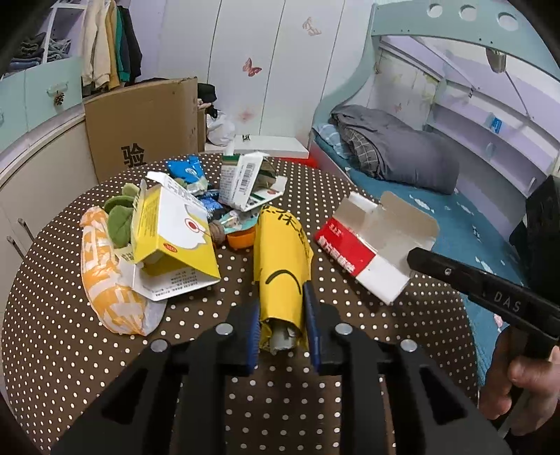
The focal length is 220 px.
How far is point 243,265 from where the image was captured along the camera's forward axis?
0.634ft

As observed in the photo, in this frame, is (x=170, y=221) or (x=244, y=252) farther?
(x=244, y=252)

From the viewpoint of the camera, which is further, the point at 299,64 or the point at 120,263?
the point at 299,64

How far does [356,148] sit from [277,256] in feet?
3.69

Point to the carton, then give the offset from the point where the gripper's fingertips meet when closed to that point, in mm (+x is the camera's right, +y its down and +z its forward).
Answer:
(371, 245), offset (82, -24, 55)

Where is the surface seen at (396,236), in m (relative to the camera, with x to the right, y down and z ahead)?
(0.103, 0.003, 0.174)

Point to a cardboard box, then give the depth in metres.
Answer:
(143, 129), 0.619 metres

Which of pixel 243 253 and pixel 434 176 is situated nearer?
pixel 243 253

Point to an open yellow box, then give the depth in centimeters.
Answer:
(168,231), 12.8 centimeters

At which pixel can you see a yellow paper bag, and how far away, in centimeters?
(281, 259), 12.1 centimeters

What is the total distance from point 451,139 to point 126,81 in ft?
7.68

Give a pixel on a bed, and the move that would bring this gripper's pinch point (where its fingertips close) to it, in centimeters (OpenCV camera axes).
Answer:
(402,157), offset (67.0, -45.4, 87.3)

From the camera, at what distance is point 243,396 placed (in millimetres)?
110

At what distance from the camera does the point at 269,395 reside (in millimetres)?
113

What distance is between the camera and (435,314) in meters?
0.17

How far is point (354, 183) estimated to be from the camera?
1.05m

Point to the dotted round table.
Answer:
(70, 332)

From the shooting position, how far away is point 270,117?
137.6 centimetres

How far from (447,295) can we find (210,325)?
260mm

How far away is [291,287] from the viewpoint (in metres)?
0.11

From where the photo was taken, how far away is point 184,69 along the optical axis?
98.2 cm

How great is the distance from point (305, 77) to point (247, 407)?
1.64 meters

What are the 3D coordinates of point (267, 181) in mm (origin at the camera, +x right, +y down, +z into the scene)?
(-15, -55, 225)
